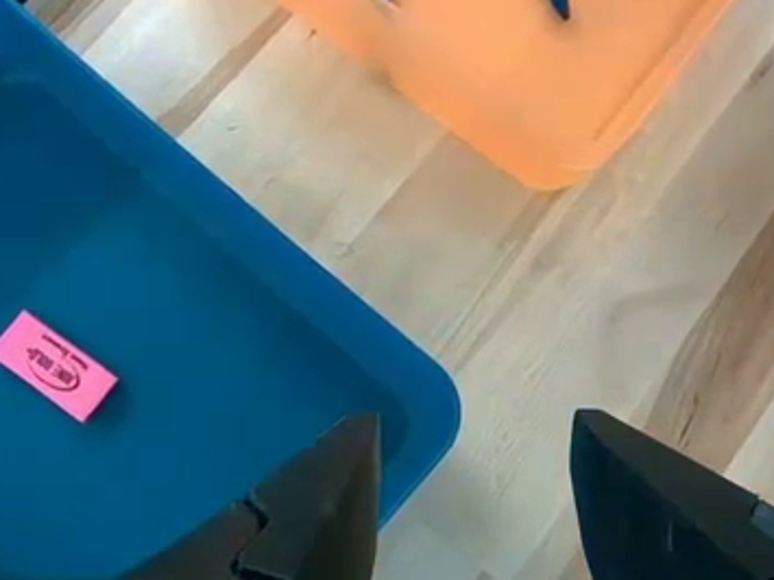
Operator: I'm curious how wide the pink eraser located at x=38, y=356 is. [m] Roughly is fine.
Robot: About 0.02 m.
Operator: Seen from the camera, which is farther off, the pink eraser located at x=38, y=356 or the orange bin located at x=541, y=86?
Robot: The orange bin.
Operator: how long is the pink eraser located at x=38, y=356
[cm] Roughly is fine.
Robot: About 5 cm.
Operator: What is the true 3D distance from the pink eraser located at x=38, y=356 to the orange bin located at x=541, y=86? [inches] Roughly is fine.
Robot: About 9 in.
